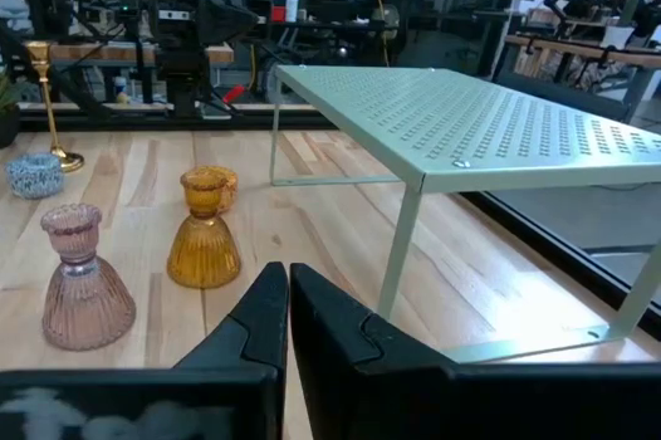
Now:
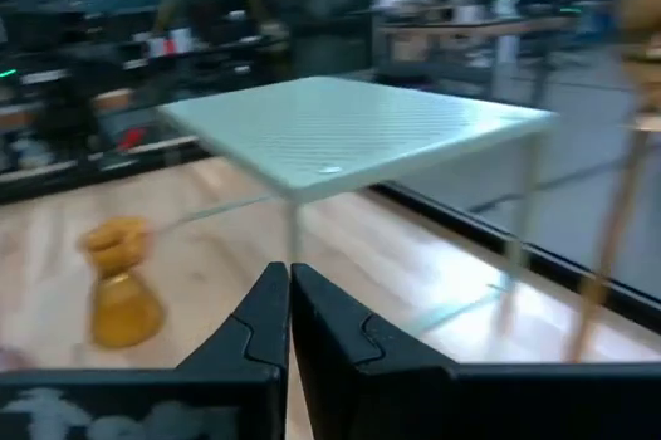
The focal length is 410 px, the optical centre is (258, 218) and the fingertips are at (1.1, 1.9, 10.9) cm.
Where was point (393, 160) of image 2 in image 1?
[534, 169]
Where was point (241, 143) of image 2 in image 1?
[362, 118]
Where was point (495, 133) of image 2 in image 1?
[647, 168]
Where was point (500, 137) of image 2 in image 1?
[650, 175]
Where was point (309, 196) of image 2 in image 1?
[430, 186]
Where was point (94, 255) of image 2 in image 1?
[192, 194]
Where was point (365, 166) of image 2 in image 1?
[499, 169]
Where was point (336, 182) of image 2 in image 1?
[465, 178]
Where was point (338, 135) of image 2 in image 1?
[467, 131]
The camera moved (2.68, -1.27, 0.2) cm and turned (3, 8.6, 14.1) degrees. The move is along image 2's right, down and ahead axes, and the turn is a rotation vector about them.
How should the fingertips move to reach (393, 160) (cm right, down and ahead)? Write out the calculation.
Same point in image 1: (534, 169)
Lens distortion: small
Without the rotation = (534, 169) rotated by (-3, -8.6, -14.1) degrees = (436, 141)
Parallax in x = 436 − 393 = 43 px
Pixels from centre = 436 − 258 = 178 px
Depth = (focal length × move right − pixels from centre × move ahead) / parallax = (410 × 2.68 − 178 × 0.2) / 43 = (1098.8 − 35.6) / 43 = 1063.2 / 43 = 24.7 cm
Right of the camera = (x − centre x) × depth / focal length = (393 − 258) × 24.7 / 410 = 8.1 cm
Down from the camera = (y − centre y) × depth / focal length = (160 − 218) × 24.7 / 410 = -3.5 cm
Offset = (right, down, depth) − fingertips = (8.1, -3.5, 24.7) − (1.1, 1.9, 10.9) = (7.0, -5.4, 13.8) cm
If I closed now, would that point be between the fingertips? no
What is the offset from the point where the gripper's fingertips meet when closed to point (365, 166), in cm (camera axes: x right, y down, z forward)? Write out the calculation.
Same point in image 1: (499, 169)
Lens distortion: small
Without the rotation = (499, 169) rotated by (-3, -8.6, -14.1) degrees = (407, 147)
Parallax in x = 407 − 365 = 42 px
Pixels from centre = 407 − 258 = 149 px
Depth = (focal length × move right − pixels from centre × move ahead) / parallax = (410 × 2.68 − 149 × 0.2) / 42 = (1098.8 − 29.8) / 42 = 1069 / 42 = 25.5 cm
Right of the camera = (x − centre x) × depth / focal length = (365 − 258) × 25.5 / 410 = 6.7 cm
Down from the camera = (y − centre y) × depth / focal length = (166 − 218) × 25.5 / 410 = -3.2 cm
Offset = (right, down, depth) − fingertips = (6.7, -3.2, 25.5) − (1.1, 1.9, 10.9) = (5.6, -5.1, 14.6) cm
If I closed now, would that point be between the fingertips? no
